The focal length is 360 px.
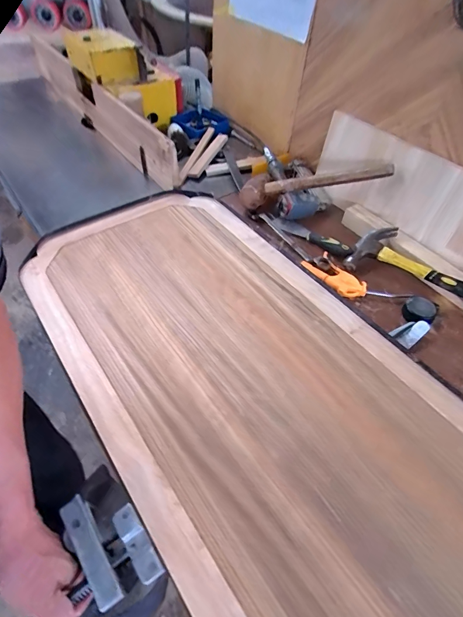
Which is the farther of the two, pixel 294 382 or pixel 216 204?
pixel 216 204

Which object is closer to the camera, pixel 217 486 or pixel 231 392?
pixel 217 486

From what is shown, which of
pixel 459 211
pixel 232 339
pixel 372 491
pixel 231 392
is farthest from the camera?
pixel 459 211

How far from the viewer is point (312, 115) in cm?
87.0

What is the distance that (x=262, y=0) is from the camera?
29.79 inches

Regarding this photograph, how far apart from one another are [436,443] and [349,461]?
0.416 ft

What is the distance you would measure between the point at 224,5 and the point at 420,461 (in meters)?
1.03

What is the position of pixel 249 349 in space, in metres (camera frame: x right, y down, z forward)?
(0.030, 0.066, 0.575)

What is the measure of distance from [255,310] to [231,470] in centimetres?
26.9

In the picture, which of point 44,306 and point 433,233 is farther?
point 433,233

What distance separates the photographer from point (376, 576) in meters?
0.39

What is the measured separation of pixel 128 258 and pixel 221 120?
1.963ft

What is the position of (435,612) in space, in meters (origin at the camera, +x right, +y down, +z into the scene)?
(0.211, 0.316, 0.371)

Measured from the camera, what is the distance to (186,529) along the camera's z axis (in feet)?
1.36

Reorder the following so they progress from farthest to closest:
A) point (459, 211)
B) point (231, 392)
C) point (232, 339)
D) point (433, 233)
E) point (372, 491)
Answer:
point (433, 233) → point (459, 211) → point (232, 339) → point (231, 392) → point (372, 491)

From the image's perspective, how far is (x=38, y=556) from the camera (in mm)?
364

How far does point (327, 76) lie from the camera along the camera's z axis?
770mm

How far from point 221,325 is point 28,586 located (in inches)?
15.61

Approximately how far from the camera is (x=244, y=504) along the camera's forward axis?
0.43m

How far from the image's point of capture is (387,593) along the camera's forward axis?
1.256ft

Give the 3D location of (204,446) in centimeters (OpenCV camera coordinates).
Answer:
(-3.6, 18.4, 47.8)

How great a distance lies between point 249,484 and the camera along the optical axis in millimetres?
449

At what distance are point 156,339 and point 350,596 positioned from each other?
1.350 feet
